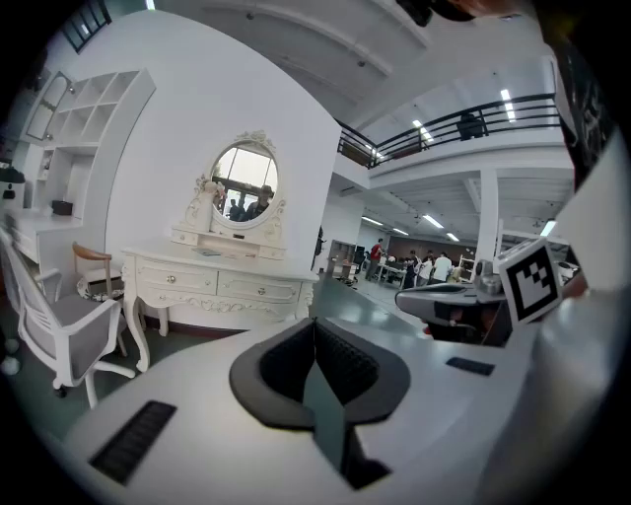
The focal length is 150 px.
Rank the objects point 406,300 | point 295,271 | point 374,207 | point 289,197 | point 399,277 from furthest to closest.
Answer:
point 399,277 → point 374,207 → point 289,197 → point 295,271 → point 406,300

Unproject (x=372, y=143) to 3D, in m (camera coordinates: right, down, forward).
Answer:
(1.458, -2.711, 3.176)

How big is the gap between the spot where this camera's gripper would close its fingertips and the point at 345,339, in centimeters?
3.6

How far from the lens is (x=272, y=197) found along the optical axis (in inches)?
39.24

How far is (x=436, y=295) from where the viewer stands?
0.132m

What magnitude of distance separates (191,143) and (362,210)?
4.666 meters

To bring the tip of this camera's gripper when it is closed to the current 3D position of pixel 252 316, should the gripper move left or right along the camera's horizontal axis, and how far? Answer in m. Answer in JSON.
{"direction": "left", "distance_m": 0.305}

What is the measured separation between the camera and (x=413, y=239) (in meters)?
5.834

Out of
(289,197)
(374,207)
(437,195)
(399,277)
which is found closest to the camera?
(289,197)

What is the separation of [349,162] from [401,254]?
4626 millimetres

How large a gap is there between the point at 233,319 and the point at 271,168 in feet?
3.213

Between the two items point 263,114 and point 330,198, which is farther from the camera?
point 330,198

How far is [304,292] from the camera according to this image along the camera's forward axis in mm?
758

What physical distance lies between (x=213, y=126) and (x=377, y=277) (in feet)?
21.207

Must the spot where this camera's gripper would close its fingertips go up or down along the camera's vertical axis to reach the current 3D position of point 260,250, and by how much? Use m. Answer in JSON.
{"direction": "up", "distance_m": 0.052}

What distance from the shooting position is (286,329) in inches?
3.47

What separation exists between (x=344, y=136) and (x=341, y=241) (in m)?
2.774

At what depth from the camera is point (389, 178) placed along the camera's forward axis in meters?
2.781

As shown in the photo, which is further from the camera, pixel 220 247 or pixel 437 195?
pixel 437 195

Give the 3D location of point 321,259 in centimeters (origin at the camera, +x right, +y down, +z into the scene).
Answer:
(19.4, 28.0, 410.5)

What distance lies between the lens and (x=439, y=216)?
13.738 feet

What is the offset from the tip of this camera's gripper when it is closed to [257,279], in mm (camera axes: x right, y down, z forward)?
(-264, 81, 528)

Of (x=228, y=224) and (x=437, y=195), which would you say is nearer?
(x=228, y=224)

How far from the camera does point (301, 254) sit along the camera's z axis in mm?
1163

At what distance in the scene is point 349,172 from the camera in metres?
2.980

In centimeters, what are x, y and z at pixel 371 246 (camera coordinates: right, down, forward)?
(228.1, -15.2, 580.4)

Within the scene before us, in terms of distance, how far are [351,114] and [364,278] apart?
529.3 centimetres
